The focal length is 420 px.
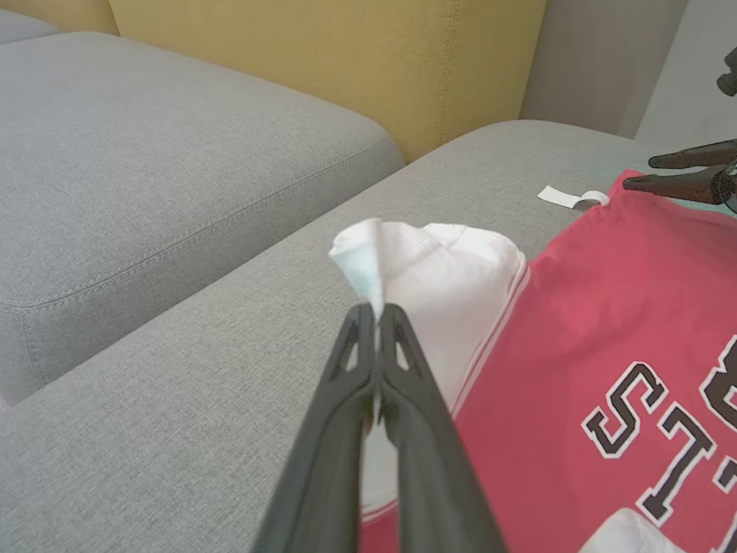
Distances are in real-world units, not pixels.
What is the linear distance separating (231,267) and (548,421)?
0.353 m

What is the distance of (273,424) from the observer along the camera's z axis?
8.57 inches

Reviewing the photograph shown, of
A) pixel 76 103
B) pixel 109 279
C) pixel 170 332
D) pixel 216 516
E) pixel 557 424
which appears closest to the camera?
pixel 216 516

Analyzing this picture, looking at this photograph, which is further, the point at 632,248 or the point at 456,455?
the point at 632,248

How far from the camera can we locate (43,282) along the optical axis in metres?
0.370

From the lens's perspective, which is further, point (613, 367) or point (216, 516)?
point (613, 367)

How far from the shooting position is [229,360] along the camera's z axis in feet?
0.838

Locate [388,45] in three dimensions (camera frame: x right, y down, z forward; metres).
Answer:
(0.030, -0.345, 0.621)

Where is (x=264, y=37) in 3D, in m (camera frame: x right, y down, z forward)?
(-0.195, -0.449, 0.782)

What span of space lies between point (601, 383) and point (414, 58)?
1.783 ft

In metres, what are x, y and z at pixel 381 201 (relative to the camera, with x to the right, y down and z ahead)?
(0.013, -0.073, 0.407)

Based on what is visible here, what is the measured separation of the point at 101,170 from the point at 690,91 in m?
1.062

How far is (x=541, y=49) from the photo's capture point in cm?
76.9

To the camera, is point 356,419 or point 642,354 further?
point 642,354

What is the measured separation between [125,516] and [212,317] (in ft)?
0.438

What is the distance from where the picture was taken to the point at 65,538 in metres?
0.180

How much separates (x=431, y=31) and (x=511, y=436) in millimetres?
565

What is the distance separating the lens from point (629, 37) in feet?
2.226

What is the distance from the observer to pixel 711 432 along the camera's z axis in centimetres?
20.3

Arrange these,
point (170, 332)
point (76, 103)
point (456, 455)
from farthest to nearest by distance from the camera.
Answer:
point (76, 103) > point (170, 332) > point (456, 455)

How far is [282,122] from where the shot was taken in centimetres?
57.9

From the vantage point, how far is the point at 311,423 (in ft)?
0.237

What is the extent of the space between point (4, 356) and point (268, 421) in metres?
0.317
